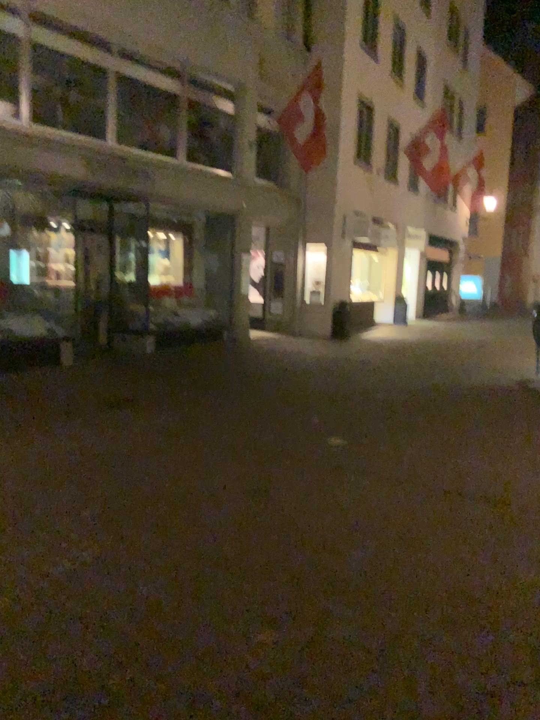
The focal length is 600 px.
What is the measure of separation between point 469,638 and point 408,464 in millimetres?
2439

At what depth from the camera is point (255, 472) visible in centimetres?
492

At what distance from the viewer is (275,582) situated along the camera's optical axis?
309cm

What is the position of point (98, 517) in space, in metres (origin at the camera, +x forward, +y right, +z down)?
(4.11, -1.17, 1.14)

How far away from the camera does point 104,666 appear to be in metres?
2.47

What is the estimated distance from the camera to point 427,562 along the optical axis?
3.23 metres

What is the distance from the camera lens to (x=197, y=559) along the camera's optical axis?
3.40 m

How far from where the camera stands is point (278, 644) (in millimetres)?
2566

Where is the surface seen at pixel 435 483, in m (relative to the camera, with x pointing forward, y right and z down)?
(4.46, 1.25, 0.98)

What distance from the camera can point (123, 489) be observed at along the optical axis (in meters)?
4.66

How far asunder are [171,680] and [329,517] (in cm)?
175

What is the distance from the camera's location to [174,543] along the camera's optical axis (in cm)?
364

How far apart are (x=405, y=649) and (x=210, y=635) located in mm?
841

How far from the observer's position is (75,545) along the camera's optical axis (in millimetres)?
3666

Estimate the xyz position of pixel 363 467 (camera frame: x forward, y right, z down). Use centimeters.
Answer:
(492, 77, 95)
